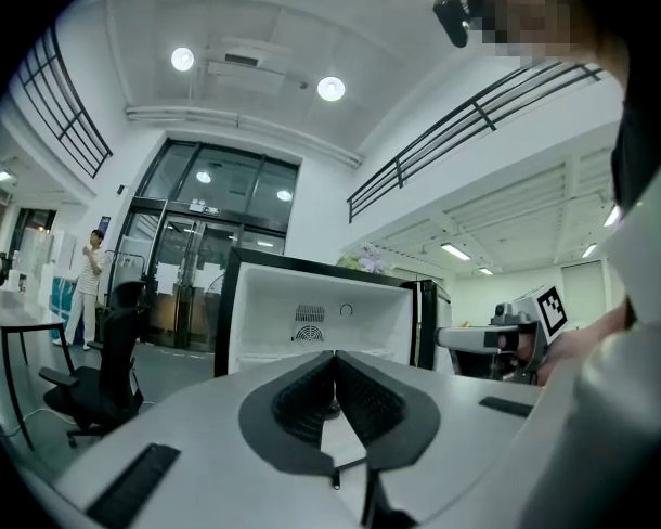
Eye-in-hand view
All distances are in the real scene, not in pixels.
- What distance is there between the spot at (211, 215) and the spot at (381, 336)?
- 3.71m
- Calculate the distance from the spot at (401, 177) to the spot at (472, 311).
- 4.69m
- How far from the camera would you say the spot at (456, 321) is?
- 4.41m
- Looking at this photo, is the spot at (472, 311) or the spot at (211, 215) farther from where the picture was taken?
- the spot at (472, 311)
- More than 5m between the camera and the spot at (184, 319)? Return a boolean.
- false
